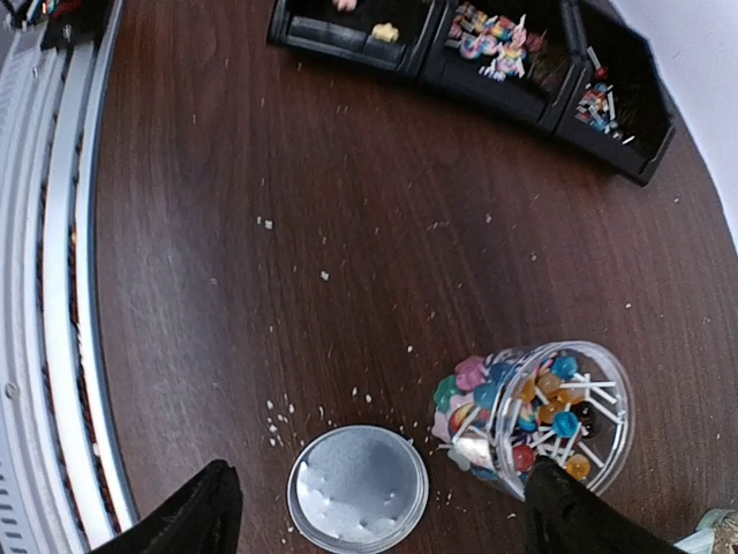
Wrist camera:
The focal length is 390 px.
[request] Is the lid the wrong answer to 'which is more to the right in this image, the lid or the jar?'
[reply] yes
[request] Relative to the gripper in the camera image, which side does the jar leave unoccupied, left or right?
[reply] left
